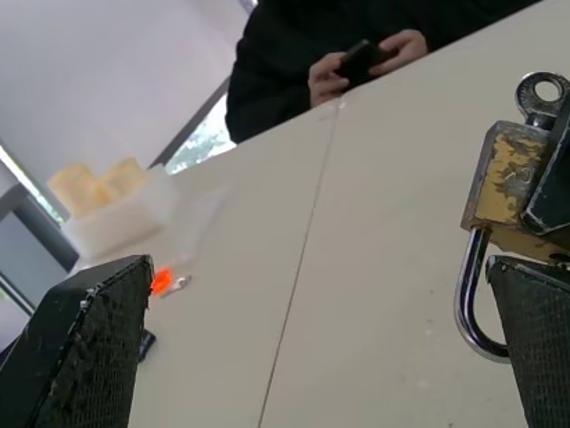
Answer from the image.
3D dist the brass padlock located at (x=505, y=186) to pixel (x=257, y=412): 24.2 cm
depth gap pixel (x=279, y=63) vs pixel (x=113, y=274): 90.5 cm
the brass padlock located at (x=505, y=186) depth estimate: 10.8 cm
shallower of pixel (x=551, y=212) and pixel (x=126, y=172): pixel (x=551, y=212)
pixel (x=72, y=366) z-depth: 6.5 cm
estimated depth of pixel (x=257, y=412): 31.0 cm
